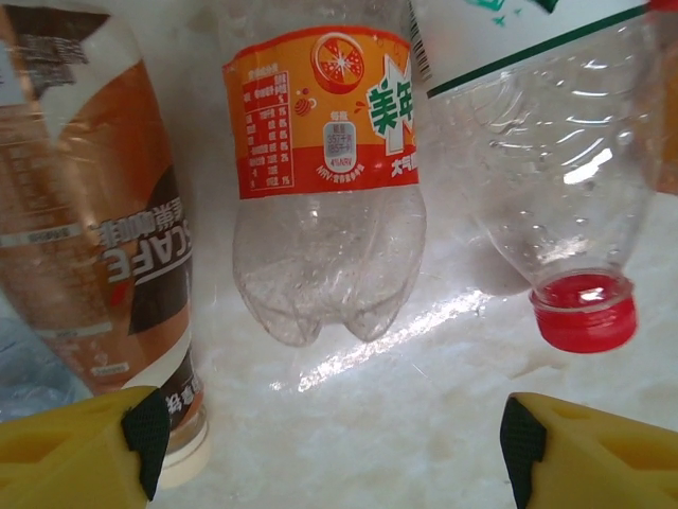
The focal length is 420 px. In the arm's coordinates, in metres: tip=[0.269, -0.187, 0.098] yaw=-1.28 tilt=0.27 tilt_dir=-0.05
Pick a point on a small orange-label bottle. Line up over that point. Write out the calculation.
Small orange-label bottle: pixel (322, 187)
Going straight down, the gripper lands at: (316, 299)
Error right in the image: about -0.001 m
Error up in the image: about 0.048 m
Image right, in the arm's axes = (cos(yaw), sin(yaw)) = (cos(-1.28), sin(-1.28)) = (0.287, -0.958)
Image up, in the arm's axes = (-sin(yaw), cos(yaw)) = (0.958, 0.287)
Move = error right * image right + error up * image up = -0.001 * (0.287, -0.958) + 0.048 * (0.958, 0.287) = (0.046, 0.015) m
Target = tip + move = (0.269, -0.187) + (0.046, 0.015) = (0.315, -0.172) m
Distance to move = sqrt(0.046^2 + 0.015^2) = 0.048 m
Lined up before the move (within 0.02 m)? 0.048 >= 0.02, so no
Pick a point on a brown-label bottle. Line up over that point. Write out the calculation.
Brown-label bottle: pixel (95, 244)
Going straight down, the gripper lands at: (316, 299)
Error right in the image: about -0.063 m
Error up in the image: about 0.033 m
Image right, in the arm's axes = (cos(yaw), sin(yaw)) = (cos(-1.28), sin(-1.28)) = (0.287, -0.958)
Image up, in the arm's axes = (-sin(yaw), cos(yaw)) = (0.958, 0.287)
Move = error right * image right + error up * image up = -0.063 * (0.287, -0.958) + 0.033 * (0.958, 0.287) = (0.014, 0.070) m
Target = tip + move = (0.269, -0.187) + (0.014, 0.070) = (0.283, -0.117) m
Distance to move = sqrt(0.014^2 + 0.070^2) = 0.071 m
Lined up before the move (within 0.02 m)? 0.071 >= 0.02, so no
